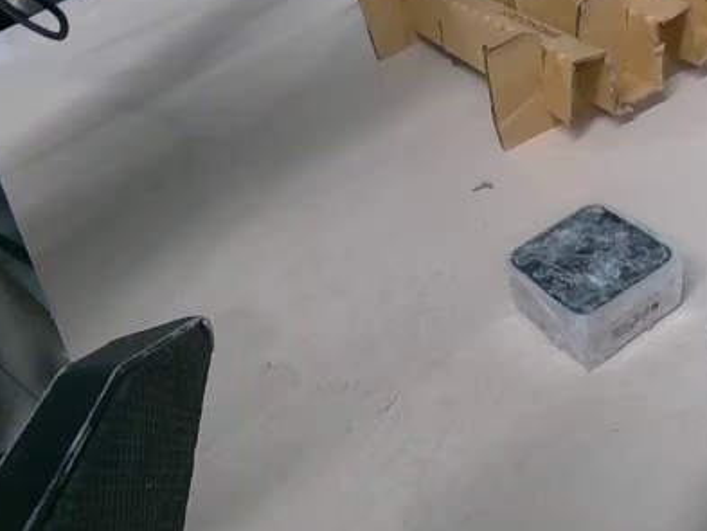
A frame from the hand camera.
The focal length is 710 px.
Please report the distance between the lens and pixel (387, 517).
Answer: Its depth is about 8 in.
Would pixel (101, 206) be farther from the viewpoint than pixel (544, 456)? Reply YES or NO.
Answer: YES
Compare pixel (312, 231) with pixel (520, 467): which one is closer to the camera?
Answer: Pixel (520, 467) is closer.
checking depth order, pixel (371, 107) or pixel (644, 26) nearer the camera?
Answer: Pixel (644, 26) is closest.
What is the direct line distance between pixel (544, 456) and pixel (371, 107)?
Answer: About 9 in apart.
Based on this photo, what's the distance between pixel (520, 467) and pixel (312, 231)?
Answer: Around 6 in.
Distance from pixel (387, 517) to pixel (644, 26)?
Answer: 9 in
